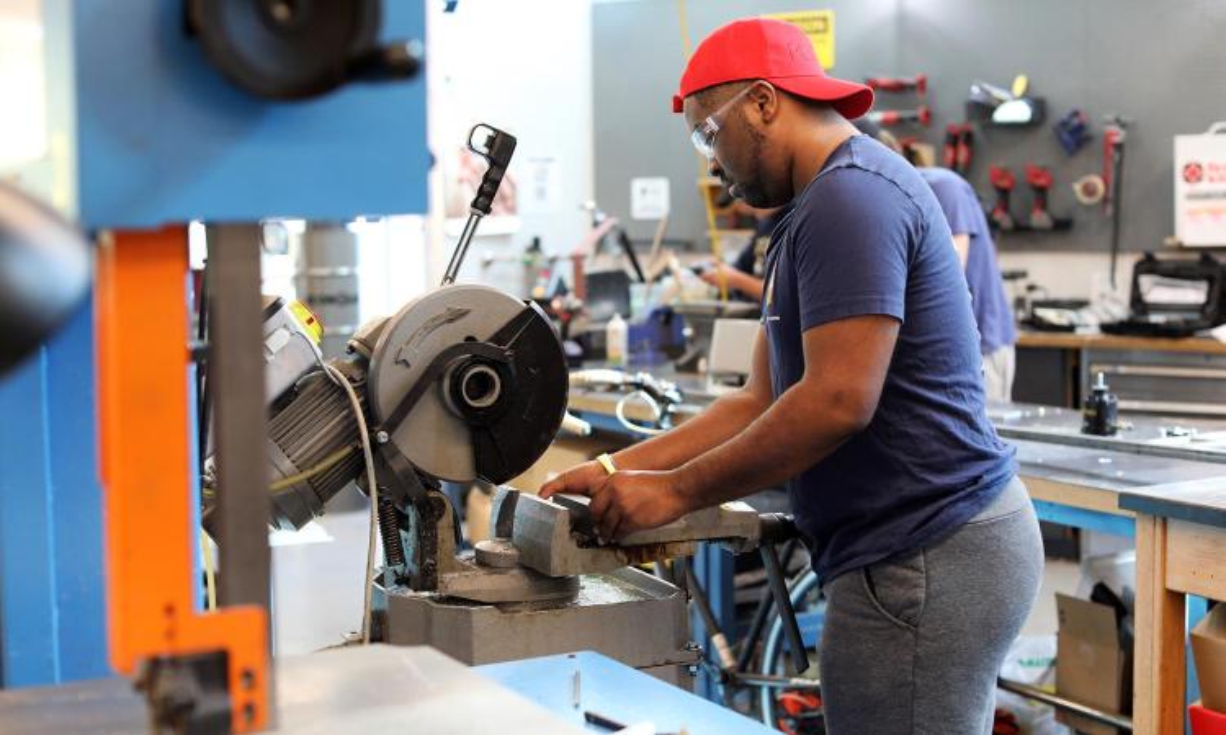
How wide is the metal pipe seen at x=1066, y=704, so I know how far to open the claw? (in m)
0.02
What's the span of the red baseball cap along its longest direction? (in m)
0.26
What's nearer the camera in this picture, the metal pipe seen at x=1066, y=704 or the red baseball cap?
red baseball cap
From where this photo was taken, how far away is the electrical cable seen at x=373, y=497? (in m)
2.94
